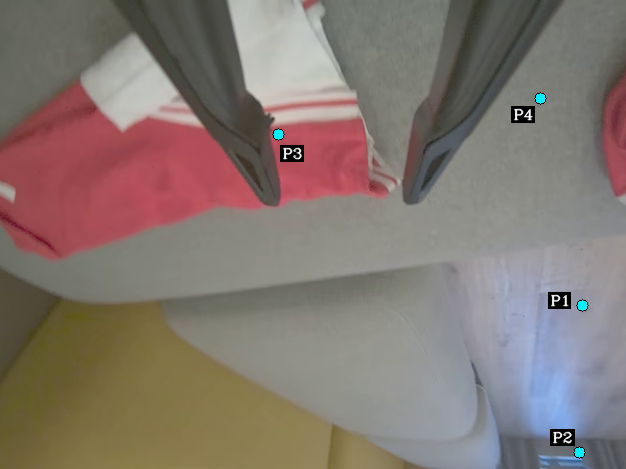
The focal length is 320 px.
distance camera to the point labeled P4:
0.17 meters
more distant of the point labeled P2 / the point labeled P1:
the point labeled P2
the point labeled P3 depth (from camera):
0.19 meters
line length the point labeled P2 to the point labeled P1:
2.47 meters
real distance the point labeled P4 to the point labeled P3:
0.16 meters
